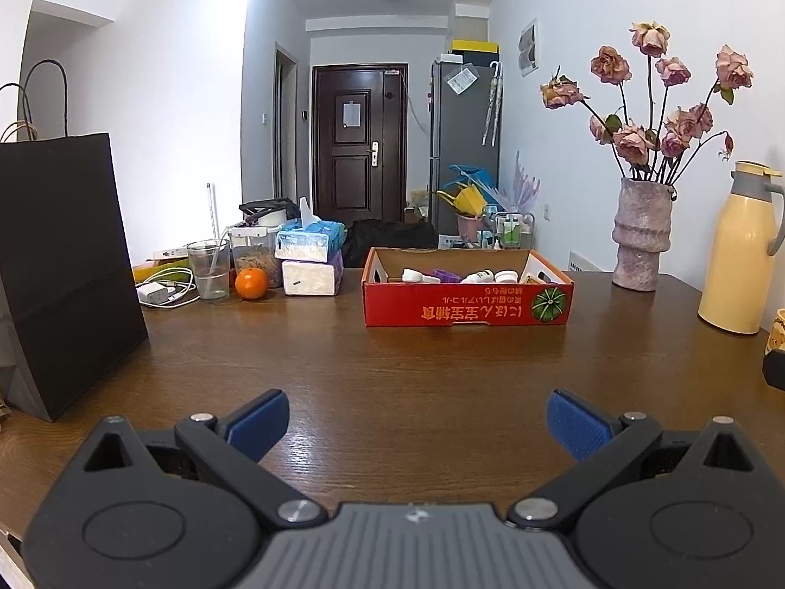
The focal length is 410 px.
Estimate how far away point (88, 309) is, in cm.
40.4
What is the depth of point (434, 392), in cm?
44.7
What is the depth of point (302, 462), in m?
0.332
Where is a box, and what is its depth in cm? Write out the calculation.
Pixel: (392, 304)
Opposite edges: (362, 287), (573, 287)
Size in the image = 573 - 362 = 211 px
Real size ≈ 32.3 cm
Distance = focal length × real size / size in the image = 410 × 32.3 / 211 = 62.8 cm
